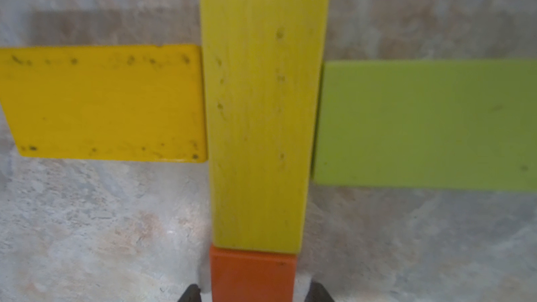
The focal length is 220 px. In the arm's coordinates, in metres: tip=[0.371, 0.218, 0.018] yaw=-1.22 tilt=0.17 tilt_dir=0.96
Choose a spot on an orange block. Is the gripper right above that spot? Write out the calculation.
Orange block: pixel (252, 265)
Where the gripper would land: (255, 293)
Offset right in the image ≈ 0.000 m
Offset up in the image ≈ 0.027 m
Image right, in the arm's axes = (cos(yaw), sin(yaw)) = (cos(-1.22), sin(-1.22)) = (0.344, -0.939)
Image up, in the arm's axes = (-sin(yaw), cos(yaw)) = (0.939, 0.344)
Move = offset right * image right + offset up * image up = 0.000 * (0.344, -0.939) + 0.027 * (0.939, 0.344) = (0.025, 0.009) m
Target = tip + move = (0.371, 0.218) + (0.025, 0.009) = (0.396, 0.227) m
Length of the move = sqrt(0.025^2 + 0.009^2) = 0.027 m
Lined up (within 0.02 m)? 0.027 >= 0.02, so no
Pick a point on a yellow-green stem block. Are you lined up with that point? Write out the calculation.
Yellow-green stem block: pixel (262, 109)
Where the gripper would land: (255, 293)
Offset right in the image ≈ 0.002 m
Offset up in the image ≈ 0.072 m
Image right, in the arm's axes = (cos(yaw), sin(yaw)) = (cos(-1.22), sin(-1.22)) = (0.344, -0.939)
Image up, in the arm's axes = (-sin(yaw), cos(yaw)) = (0.939, 0.344)
Move = offset right * image right + offset up * image up = 0.002 * (0.344, -0.939) + 0.072 * (0.939, 0.344) = (0.068, 0.023) m
Target = tip + move = (0.371, 0.218) + (0.068, 0.023) = (0.439, 0.241) m
Length of the move = sqrt(0.068^2 + 0.023^2) = 0.072 m
Lined up (within 0.02 m)? 0.072 >= 0.02, so no
